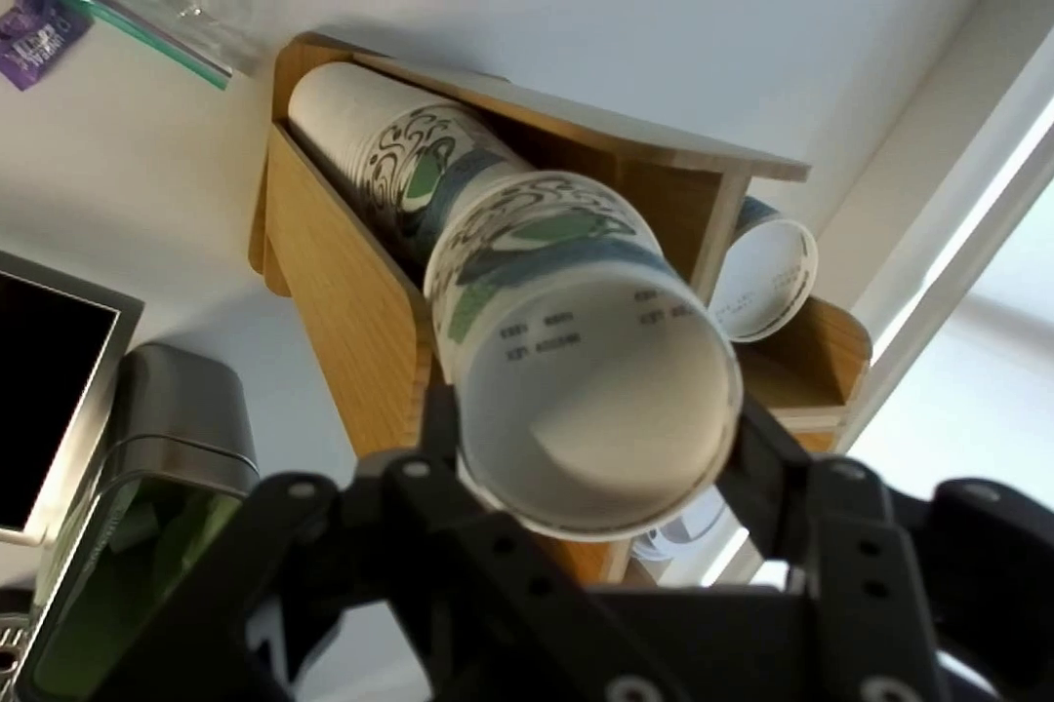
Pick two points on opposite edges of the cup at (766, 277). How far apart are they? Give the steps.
Physical size ~ 6.5 cm
Endpoints: (745, 341), (787, 217)
Size in the image = sqrt((787 - 745)**2 + (341 - 217)**2) = 131 px
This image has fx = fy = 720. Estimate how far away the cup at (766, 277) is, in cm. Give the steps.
Depth = focal length * physical size / size in the image = 720 * 6.5 / 131 = 35.7 cm
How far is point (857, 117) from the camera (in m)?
0.88
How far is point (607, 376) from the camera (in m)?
0.15
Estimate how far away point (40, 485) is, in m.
0.71
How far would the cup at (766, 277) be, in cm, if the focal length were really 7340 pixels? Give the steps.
Depth = focal length * physical size / size in the image = 7340 * 6.5 / 131 = 364.2 cm
